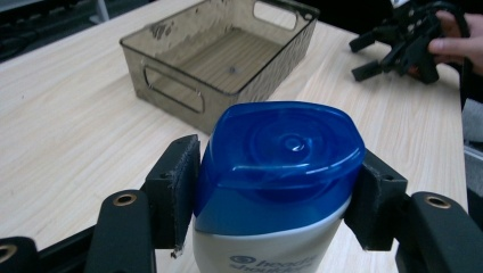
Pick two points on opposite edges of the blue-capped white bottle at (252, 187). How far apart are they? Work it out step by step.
True size: about 4.9 cm
Edge pixels: (197, 187), (352, 187)
Size in pixels = 352 - 197 = 155 px
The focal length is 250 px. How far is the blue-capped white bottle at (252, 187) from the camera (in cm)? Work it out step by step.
Distance = focal length * true size / size in pixels = 250 * 4.9 / 155 = 7.9 cm
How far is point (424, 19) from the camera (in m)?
0.346
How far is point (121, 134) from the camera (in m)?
0.285
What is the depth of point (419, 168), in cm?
30.1
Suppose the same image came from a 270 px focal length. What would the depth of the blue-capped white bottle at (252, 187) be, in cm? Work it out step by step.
Distance = focal length * true size / size in pixels = 270 * 4.9 / 155 = 8.5 cm
